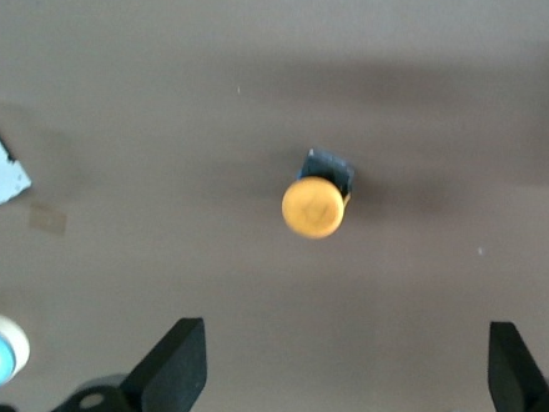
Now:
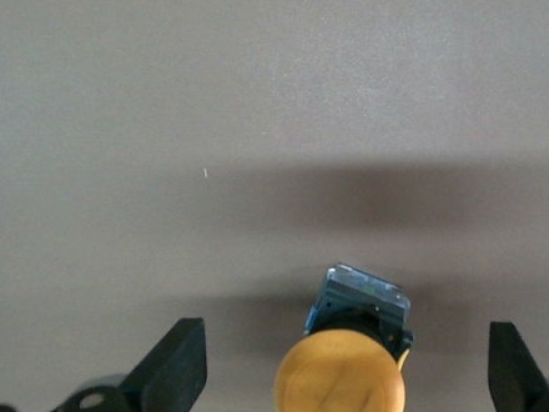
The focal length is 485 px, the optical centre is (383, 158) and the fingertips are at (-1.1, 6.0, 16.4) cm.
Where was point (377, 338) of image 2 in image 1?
[334, 185]
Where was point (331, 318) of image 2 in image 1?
[310, 174]
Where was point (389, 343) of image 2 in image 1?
[340, 189]
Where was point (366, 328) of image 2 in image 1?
[329, 180]
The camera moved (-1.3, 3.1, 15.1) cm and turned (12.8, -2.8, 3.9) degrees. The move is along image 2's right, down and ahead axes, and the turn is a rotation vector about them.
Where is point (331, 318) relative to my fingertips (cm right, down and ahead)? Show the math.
Match in image 1: (310, 174)
Lens distortion: small, but there's too little parallax to triangulate reliably
Estimated depth: about 16.8 cm
Right of the camera = (x - centre x) * depth / focal length = (331 - 383) * 16.8 / 485 = -1.8 cm
Down from the camera = (y - centre y) * depth / focal length = (318 - 158) * 16.8 / 485 = 5.5 cm
Offset = (right, down, depth) - fingertips = (-1.8, 5.5, 16.8) - (-1.1, 6.0, 16.4) = (-0.7, -0.5, 0.4) cm
Between the fingers? yes
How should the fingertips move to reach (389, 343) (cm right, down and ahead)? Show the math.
Match in image 1: (340, 189)
Lens distortion: small
Corrected for the turn = (340, 189) rotated by (-12.8, 2.8, -3.9) degrees = (369, 303)
Parallax in y = 303 - 343 = -40 px
Pixels from centre = 303 - 158 = 145 px
Depth = (focal length * move down - pixels from centre * move ahead) / parallax = (485 * 3.1 - 145 * 15.1) / (-40) = (1503.5 - 2189.5) / (-40) = -686 / (-40) = 17.1 cm
Right of the camera = (x - centre x) * depth / focal length = (389 - 383) * 17.1 / 485 = 0.2 cm
Down from the camera = (y - centre y) * depth / focal length = (343 - 158) * 17.1 / 485 = 6.5 cm
Offset = (right, down, depth) - fingertips = (0.2, 6.5, 17.1) - (-1.1, 6.0, 16.4) = (1.3, 0.5, 0.7) cm
Between the fingers? maybe
